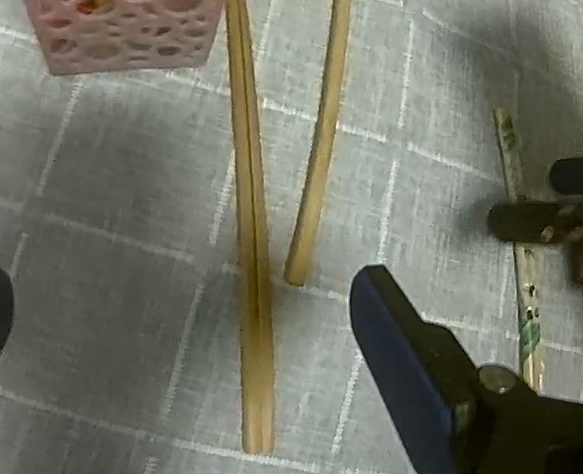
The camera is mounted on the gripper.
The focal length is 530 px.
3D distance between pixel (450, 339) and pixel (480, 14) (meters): 0.228
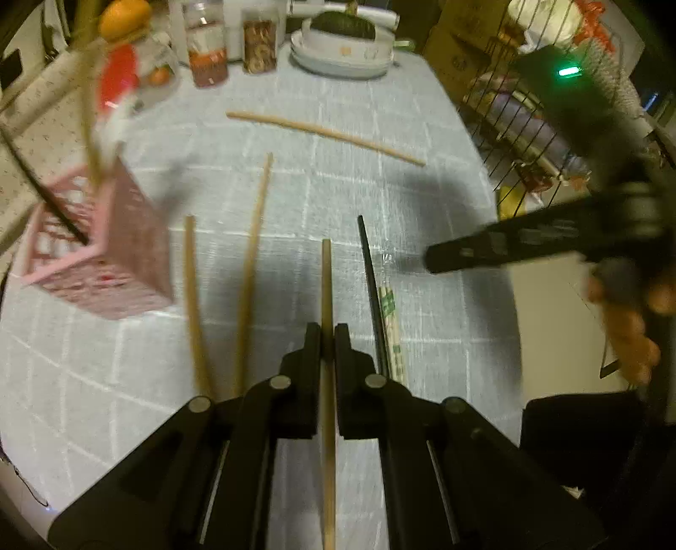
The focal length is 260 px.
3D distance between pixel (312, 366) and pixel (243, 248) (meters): 0.134
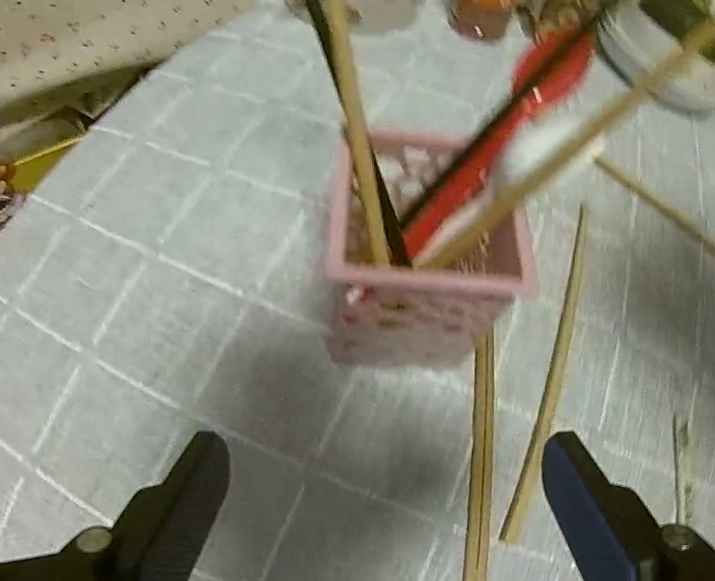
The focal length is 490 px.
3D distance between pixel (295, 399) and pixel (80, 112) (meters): 0.561
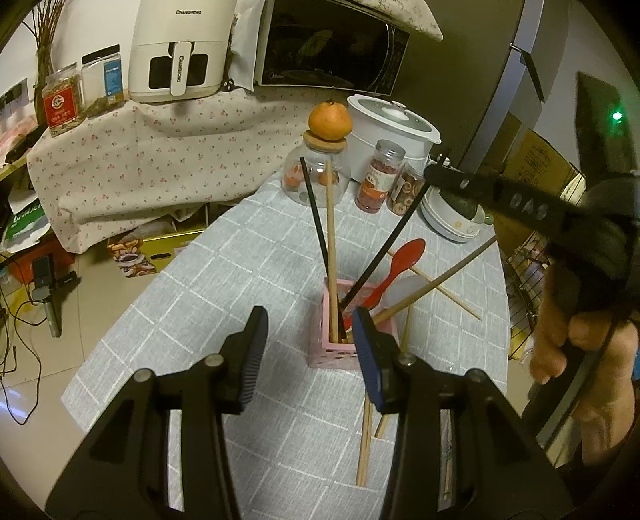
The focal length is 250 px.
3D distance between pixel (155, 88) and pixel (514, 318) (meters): 1.106
